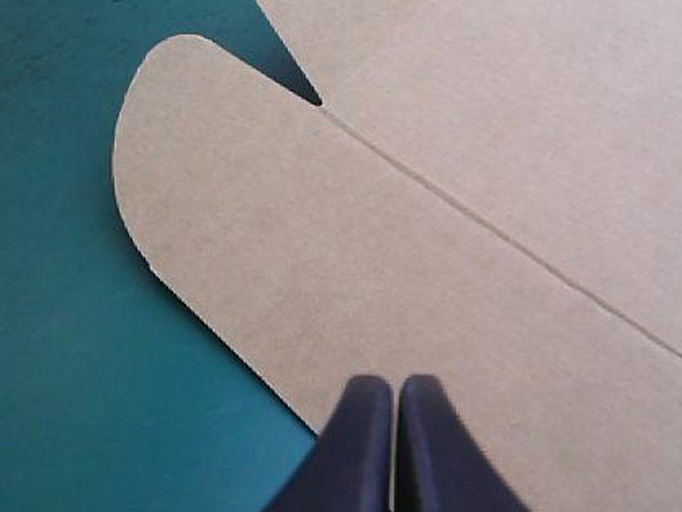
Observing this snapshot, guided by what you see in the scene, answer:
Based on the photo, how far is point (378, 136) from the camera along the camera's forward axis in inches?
14.55

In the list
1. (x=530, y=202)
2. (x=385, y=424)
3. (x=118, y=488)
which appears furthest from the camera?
(x=530, y=202)

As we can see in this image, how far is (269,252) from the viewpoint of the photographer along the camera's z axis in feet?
1.105

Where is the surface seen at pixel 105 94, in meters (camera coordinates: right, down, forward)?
(-0.119, -0.083, 0.416)

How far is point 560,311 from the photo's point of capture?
0.993 feet

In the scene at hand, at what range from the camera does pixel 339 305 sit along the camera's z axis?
0.323 metres

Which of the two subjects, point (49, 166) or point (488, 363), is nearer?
point (488, 363)

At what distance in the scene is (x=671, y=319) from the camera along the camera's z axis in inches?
11.56

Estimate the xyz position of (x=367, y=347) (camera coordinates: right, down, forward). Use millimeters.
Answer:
(10, 35, 309)

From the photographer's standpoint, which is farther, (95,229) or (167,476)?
(95,229)

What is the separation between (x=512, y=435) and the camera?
11.03 inches

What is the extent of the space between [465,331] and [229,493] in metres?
0.104

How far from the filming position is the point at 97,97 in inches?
16.34

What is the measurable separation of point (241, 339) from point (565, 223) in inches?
5.40

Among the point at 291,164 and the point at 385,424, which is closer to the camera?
the point at 385,424

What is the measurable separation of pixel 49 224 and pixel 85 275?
0.120ft

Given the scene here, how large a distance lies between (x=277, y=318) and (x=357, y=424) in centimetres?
21.7

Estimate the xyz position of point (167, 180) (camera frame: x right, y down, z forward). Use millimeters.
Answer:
(-78, -34, 369)

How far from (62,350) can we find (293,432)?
0.318ft

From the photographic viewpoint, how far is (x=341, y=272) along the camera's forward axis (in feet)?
1.093

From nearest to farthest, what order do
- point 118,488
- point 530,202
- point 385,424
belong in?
point 385,424 < point 118,488 < point 530,202

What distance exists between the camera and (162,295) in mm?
331

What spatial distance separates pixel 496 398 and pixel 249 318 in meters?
0.099
